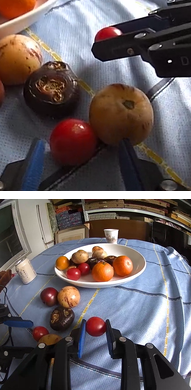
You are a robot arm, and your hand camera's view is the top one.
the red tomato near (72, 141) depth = 12.7 cm
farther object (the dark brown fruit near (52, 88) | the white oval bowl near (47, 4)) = the white oval bowl
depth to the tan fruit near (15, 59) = 16.2 cm
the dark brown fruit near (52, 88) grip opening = 4.1 cm
